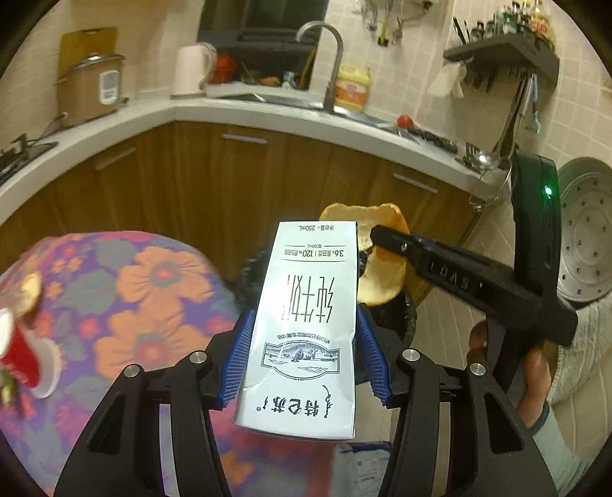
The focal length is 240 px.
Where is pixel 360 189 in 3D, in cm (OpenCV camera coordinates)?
(15.4, -18.4, 64.5)

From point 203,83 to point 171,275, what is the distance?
85.9 cm

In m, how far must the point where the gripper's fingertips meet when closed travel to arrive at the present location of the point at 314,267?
0.03

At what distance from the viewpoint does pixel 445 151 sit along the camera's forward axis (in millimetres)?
722

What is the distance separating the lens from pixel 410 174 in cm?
58.0

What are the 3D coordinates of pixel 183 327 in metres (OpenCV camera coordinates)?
(-0.116, 0.070, 0.192)

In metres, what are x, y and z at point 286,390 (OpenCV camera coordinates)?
(-0.008, 0.056, 0.085)

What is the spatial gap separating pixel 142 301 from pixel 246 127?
0.56 m

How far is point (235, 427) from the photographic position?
14.0 centimetres

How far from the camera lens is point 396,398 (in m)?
0.06

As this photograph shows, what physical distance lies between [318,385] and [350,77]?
1.11 meters

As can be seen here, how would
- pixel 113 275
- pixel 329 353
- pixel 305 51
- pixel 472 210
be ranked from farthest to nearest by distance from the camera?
1. pixel 305 51
2. pixel 472 210
3. pixel 113 275
4. pixel 329 353

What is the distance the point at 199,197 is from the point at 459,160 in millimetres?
915

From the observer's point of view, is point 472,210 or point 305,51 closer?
point 472,210

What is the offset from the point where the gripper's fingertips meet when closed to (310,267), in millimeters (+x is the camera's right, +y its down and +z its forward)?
(2, -27, 1)

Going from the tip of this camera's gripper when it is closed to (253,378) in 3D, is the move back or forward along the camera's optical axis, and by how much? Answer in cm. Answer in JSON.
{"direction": "back", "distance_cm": 4.1}

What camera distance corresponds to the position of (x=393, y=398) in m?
0.06

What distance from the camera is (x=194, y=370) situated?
6.6 cm

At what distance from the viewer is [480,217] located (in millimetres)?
600

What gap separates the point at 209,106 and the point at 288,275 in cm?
66.3

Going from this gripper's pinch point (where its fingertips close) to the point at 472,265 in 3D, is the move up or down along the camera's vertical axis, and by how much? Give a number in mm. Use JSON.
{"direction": "up", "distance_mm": 28}

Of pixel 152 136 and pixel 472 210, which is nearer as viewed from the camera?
pixel 152 136

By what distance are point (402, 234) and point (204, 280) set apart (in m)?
0.20

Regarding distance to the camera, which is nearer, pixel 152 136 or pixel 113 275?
pixel 113 275

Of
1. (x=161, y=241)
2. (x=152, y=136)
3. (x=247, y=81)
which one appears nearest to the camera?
(x=161, y=241)

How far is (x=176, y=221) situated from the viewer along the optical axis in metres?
0.83

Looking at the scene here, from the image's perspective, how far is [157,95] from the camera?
0.78 m
